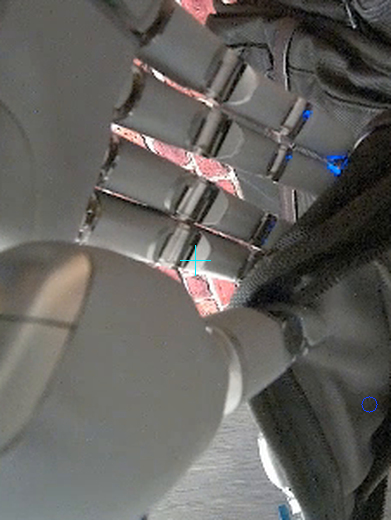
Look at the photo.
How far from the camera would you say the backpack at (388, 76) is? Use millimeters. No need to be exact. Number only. 172
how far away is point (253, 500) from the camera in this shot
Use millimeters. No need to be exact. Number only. 1961
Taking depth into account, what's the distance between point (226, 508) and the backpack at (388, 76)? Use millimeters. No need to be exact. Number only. 2163
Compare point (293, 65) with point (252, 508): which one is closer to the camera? point (293, 65)
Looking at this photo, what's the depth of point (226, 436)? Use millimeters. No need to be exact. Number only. 2171
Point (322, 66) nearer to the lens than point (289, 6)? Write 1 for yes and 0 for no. 1
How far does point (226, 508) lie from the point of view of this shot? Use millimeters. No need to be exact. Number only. 1963
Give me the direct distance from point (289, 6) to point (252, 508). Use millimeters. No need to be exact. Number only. 2136
